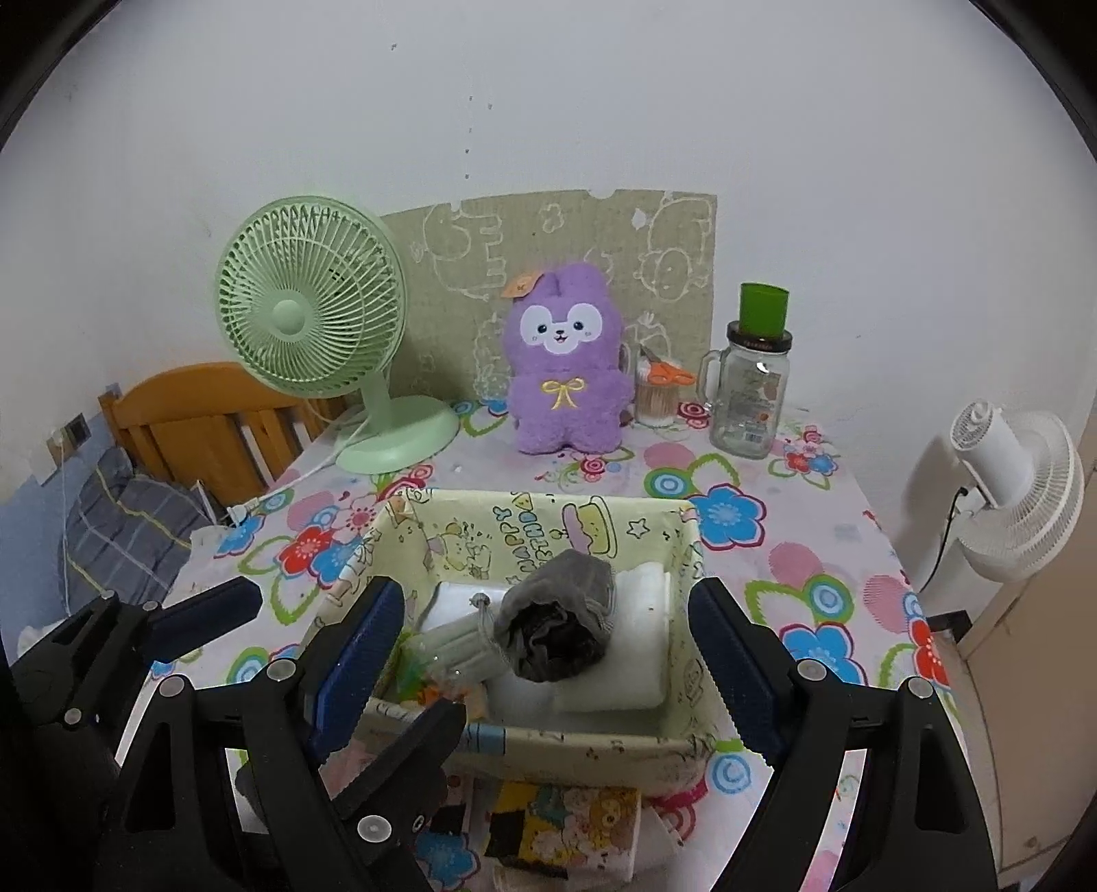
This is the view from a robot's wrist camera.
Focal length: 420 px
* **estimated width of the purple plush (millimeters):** 119
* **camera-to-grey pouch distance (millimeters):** 213
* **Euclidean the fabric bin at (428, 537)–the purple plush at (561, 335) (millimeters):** 261
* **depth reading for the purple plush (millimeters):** 436
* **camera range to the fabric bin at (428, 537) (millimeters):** 289
